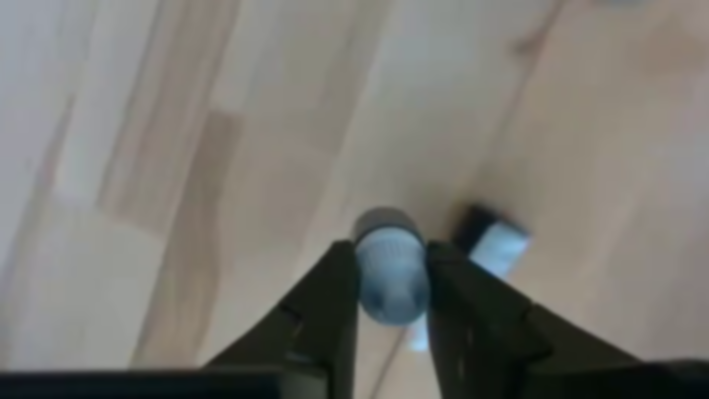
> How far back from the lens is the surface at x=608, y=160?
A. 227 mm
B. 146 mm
B. 146 mm
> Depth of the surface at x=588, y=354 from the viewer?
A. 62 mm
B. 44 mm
A. 62 mm
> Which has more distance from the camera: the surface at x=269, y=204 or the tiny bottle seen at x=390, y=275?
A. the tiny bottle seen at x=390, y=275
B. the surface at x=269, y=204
B. the surface at x=269, y=204
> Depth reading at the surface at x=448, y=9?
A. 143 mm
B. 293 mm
A. 143 mm
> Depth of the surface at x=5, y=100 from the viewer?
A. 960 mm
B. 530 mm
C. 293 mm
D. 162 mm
D. 162 mm
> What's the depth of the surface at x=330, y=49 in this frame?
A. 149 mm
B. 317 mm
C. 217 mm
A. 149 mm
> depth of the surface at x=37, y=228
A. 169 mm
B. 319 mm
A. 169 mm
